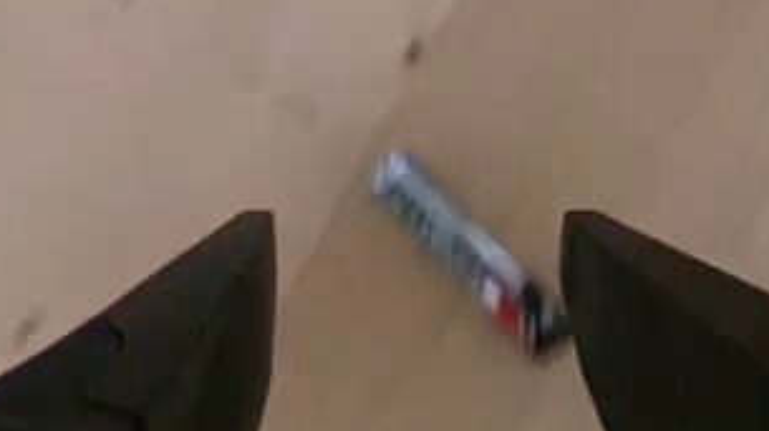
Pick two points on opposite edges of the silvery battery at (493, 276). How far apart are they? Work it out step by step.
True size ~ 4.8 cm
Edge pixels: (380, 163), (560, 343)
Apparent size = sqrt((560 - 380)**2 + (343 - 163)**2) = 255 px
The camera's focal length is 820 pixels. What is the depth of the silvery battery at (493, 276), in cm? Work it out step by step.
Distance from the camera = focal length * true size / apparent size = 820 * 4.8 / 255 = 15.4 cm
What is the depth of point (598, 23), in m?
0.158
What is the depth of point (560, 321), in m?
0.153
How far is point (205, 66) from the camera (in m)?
0.156
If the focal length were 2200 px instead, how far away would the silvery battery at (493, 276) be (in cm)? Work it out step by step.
Distance from the camera = focal length * true size / apparent size = 2200 * 4.8 / 255 = 41.4 cm
